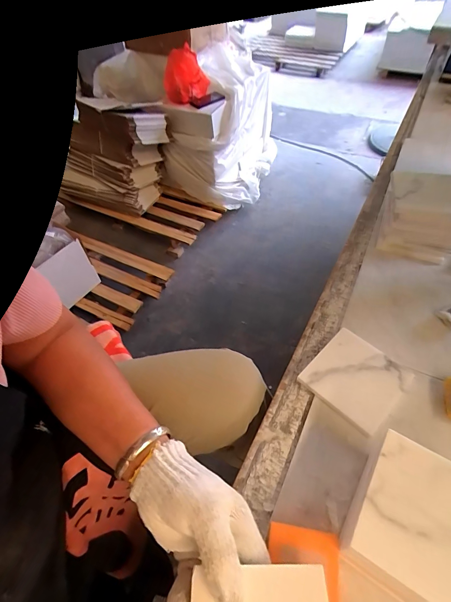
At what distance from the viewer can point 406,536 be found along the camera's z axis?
0.242 m

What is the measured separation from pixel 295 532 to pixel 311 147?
2398 millimetres

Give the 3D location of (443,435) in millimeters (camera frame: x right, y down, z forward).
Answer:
(242, 149, 359)

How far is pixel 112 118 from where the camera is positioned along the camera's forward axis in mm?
1508

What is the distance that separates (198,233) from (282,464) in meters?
1.542

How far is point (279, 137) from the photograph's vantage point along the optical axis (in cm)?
225.7

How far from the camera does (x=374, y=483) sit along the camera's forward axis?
0.264 m

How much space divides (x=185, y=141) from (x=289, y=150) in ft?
2.682

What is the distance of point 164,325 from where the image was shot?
1512mm

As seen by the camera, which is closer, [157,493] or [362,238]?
[157,493]

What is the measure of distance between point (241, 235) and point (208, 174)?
37.9 centimetres

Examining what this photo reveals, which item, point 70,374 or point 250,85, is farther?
point 250,85

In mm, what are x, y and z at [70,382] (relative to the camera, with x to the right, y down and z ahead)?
(-162, 85, 340)

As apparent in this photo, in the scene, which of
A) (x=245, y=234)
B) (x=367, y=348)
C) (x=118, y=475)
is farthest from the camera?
(x=245, y=234)

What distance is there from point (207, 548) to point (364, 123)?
2.568 metres

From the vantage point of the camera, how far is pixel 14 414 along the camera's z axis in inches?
10.11

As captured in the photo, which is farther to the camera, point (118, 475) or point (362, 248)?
point (362, 248)

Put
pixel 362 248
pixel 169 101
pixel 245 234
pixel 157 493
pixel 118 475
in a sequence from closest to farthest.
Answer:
pixel 157 493, pixel 118 475, pixel 362 248, pixel 169 101, pixel 245 234

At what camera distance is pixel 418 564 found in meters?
0.232

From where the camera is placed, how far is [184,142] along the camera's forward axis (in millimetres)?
1617

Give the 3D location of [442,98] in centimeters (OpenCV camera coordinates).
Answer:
(57.7, -53.7, 85.9)

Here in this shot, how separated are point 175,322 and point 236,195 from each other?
0.810 meters

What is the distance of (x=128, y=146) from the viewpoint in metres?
1.575
